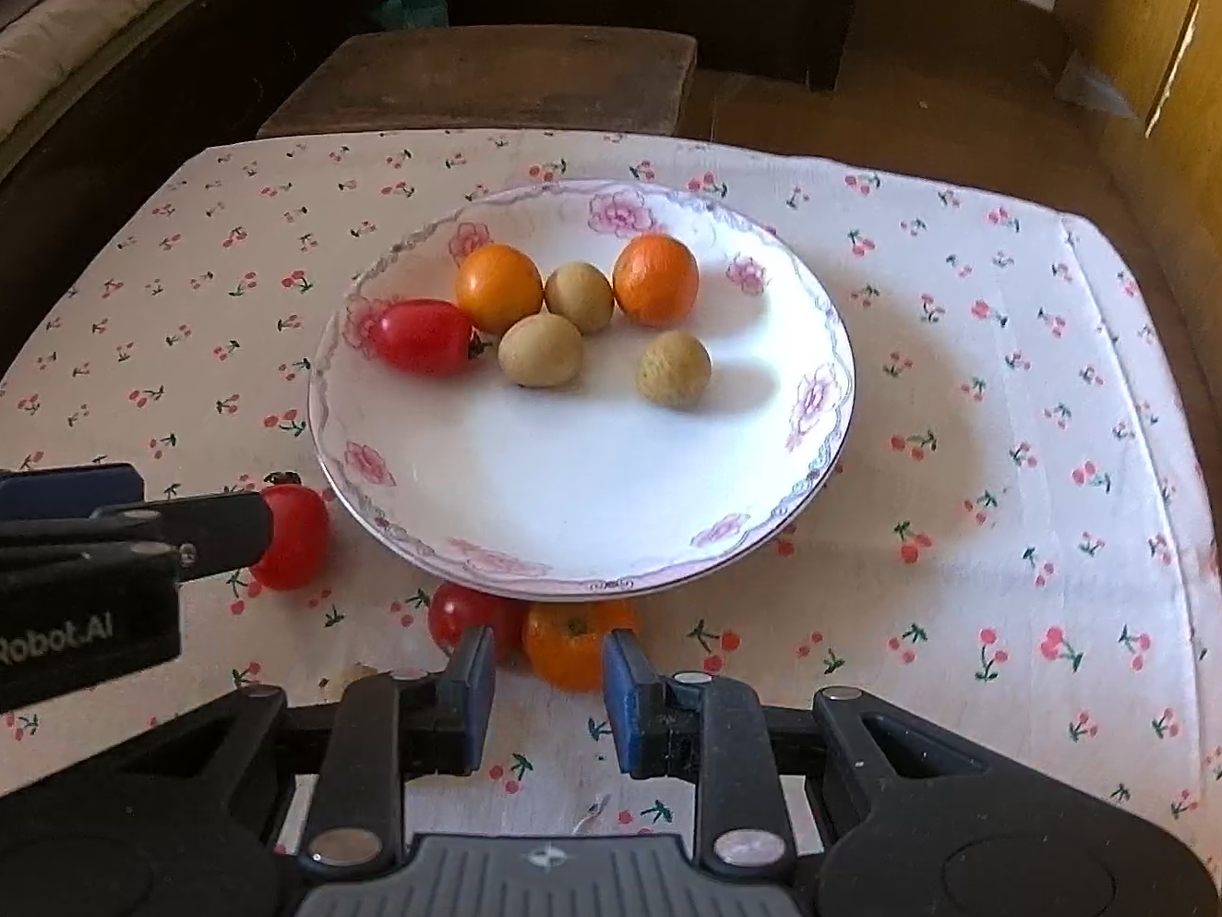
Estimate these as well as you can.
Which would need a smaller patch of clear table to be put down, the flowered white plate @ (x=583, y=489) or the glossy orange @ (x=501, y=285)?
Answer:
the glossy orange
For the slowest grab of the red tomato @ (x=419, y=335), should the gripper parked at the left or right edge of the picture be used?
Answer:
right
